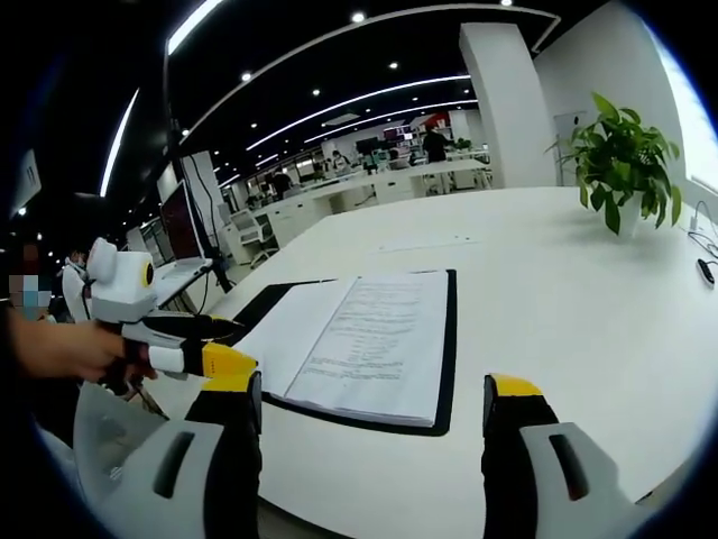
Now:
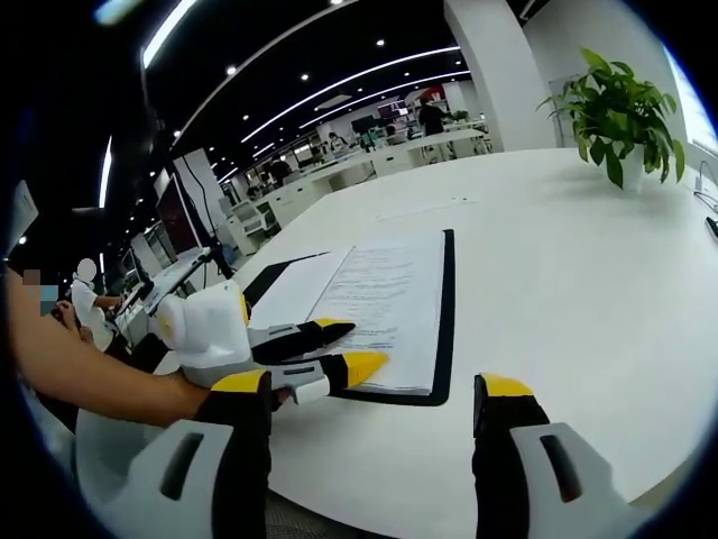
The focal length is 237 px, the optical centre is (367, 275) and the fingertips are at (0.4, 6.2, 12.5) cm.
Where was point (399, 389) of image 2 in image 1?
[404, 418]
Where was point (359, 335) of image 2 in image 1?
[366, 366]
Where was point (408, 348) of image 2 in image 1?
[413, 382]
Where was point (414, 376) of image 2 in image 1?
[417, 407]
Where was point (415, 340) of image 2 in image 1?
[420, 375]
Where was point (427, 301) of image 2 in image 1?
[432, 340]
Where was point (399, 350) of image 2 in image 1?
[405, 383]
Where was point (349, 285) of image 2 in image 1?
[355, 317]
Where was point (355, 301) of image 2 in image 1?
[361, 333]
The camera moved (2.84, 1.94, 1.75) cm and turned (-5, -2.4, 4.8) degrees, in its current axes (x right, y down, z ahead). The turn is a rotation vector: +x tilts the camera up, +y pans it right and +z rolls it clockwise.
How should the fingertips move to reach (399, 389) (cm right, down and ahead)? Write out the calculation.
In image 1: (404, 418)
Lens distortion: too large to triangulate
Depth by eye ≈ 19.2 cm
Right of the camera ≈ 2.8 cm
Down from the camera ≈ 10.0 cm
Offset = (right, down, depth) − fingertips = (2.8, 10.0, 19.2) − (0.4, 6.2, 12.5) = (2.4, 3.8, 6.7) cm
Would closing now pinch that exact spot? no
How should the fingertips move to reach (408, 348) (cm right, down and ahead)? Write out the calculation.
In image 1: (413, 382)
Lens distortion: too large to triangulate
Depth by eye ≈ 22.2 cm
Right of the camera ≈ 4.0 cm
Down from the camera ≈ 7.1 cm
Offset = (right, down, depth) − fingertips = (4.0, 7.1, 22.2) − (0.4, 6.2, 12.5) = (3.6, 0.9, 9.7) cm
Would closing now pinch that exact spot? no
